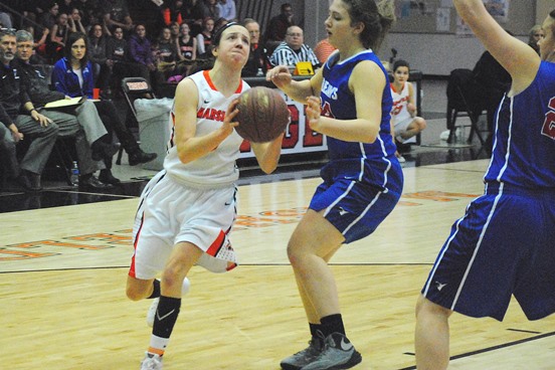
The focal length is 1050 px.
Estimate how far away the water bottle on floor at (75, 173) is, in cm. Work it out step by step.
Edge pixels: (75, 160), (74, 186)
Real span ≈ 28.0 cm
Apparent span = √((75 - 74)² + (186 - 160)²) = 26 px
Distance = focal length × real span / apparent span = 1050 × 28.0 / 26 = 1130.8 cm
